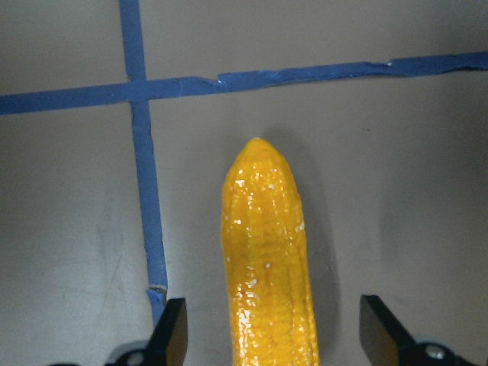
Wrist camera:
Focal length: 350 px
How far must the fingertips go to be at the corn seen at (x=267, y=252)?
0.029 m.

